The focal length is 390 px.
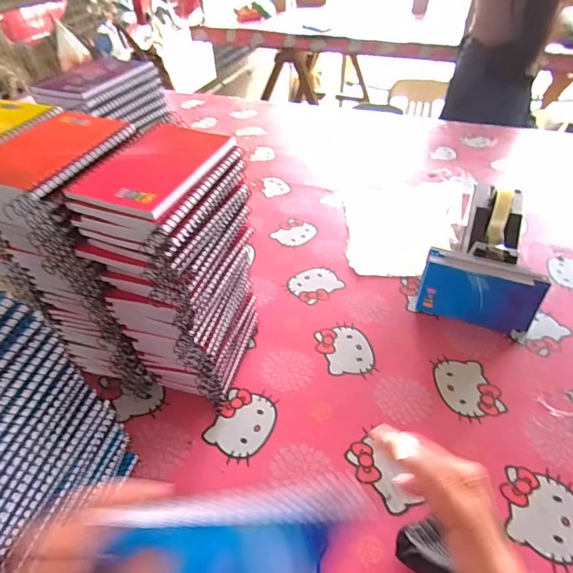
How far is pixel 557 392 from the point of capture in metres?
0.482

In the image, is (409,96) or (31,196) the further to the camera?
(409,96)

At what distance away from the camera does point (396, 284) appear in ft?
2.042

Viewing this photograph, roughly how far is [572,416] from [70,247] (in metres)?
0.562

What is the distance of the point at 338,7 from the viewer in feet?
7.328

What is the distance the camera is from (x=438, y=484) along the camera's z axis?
0.176m

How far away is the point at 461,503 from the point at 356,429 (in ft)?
0.937

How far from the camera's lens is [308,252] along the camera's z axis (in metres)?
0.680

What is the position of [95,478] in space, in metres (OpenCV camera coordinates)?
(-0.176, 0.177, 0.363)

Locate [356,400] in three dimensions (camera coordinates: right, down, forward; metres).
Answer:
(0.085, 0.138, 0.479)

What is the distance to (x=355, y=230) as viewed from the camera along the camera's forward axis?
28.65 inches

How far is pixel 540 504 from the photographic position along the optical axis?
393mm

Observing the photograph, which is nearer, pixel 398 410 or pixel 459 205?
pixel 398 410

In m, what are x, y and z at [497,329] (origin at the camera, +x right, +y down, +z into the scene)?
(0.293, 0.059, 0.548)

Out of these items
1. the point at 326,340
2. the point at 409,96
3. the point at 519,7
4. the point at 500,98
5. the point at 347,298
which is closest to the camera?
the point at 326,340

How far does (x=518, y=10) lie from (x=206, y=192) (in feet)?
4.979

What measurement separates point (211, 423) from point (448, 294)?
362mm

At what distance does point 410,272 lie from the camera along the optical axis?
632 millimetres

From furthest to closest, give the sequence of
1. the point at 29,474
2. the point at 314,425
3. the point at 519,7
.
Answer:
the point at 519,7, the point at 314,425, the point at 29,474

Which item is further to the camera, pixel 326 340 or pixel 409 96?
pixel 409 96

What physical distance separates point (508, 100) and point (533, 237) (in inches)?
41.98

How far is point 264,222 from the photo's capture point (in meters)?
0.744

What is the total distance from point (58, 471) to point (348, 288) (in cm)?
43.5
